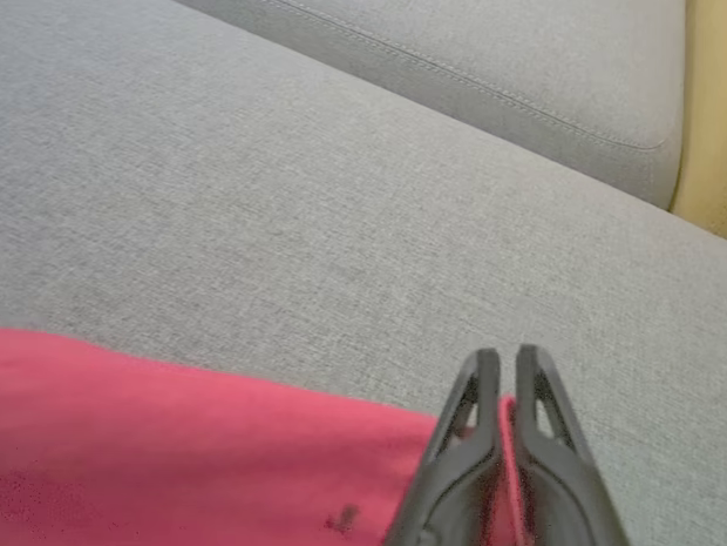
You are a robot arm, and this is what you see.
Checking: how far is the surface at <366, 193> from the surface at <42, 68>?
Somewhere around 166 mm.

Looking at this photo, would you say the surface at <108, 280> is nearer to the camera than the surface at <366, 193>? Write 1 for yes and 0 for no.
1

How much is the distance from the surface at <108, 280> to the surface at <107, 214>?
About 35 mm apart.

